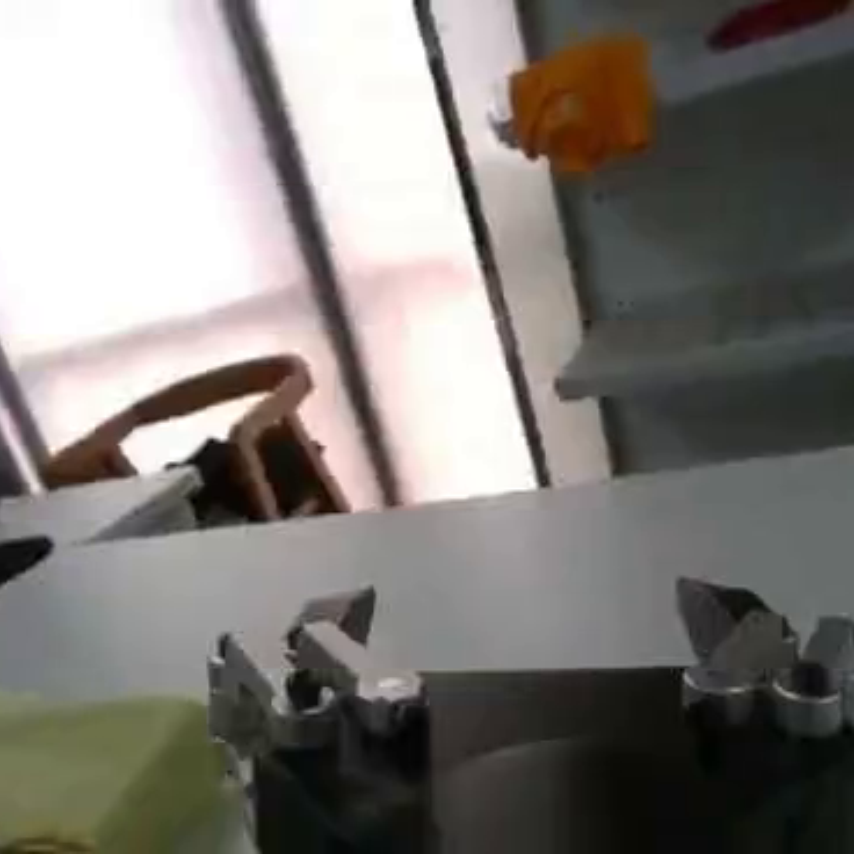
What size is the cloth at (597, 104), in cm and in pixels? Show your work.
Physical size ≈ 18.0 cm
Edges: (514, 115), (653, 97)
Apparent size = √((653 - 514)² + (115 - 97)²) = 140 px
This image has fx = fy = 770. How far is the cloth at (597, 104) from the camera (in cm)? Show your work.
Distance from the camera = focal length × physical size / apparent size = 770 × 18.0 / 140 = 99.0 cm
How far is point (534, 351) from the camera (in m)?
1.616
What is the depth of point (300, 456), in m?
1.755
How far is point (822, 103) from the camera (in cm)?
123.4
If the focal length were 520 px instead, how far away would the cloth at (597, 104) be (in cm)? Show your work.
Distance from the camera = focal length × physical size / apparent size = 520 × 18.0 / 140 = 66.9 cm
